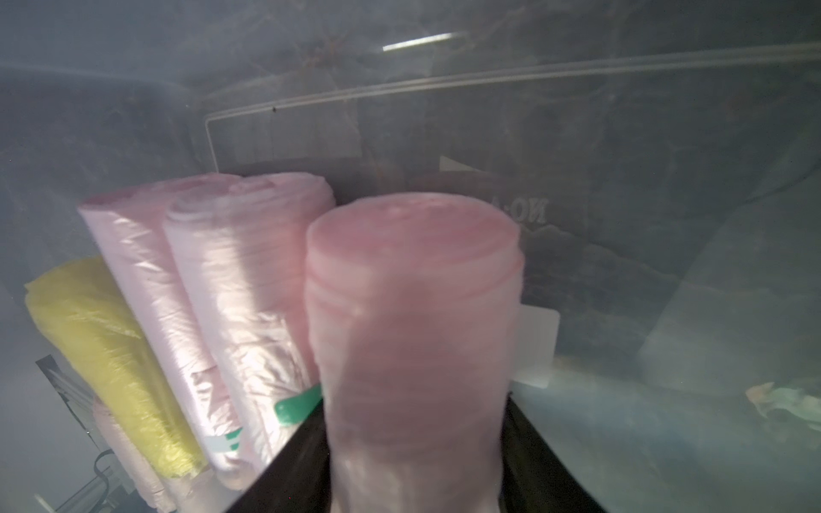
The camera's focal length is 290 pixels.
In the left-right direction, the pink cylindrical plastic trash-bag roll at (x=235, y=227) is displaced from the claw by 1.7 inches to the left.
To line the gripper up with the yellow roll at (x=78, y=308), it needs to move 6.9 inches to the left.
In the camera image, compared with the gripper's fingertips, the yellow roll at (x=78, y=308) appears higher.
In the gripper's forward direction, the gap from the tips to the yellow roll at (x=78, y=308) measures 2.3 inches.
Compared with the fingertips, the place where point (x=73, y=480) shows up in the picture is lower.
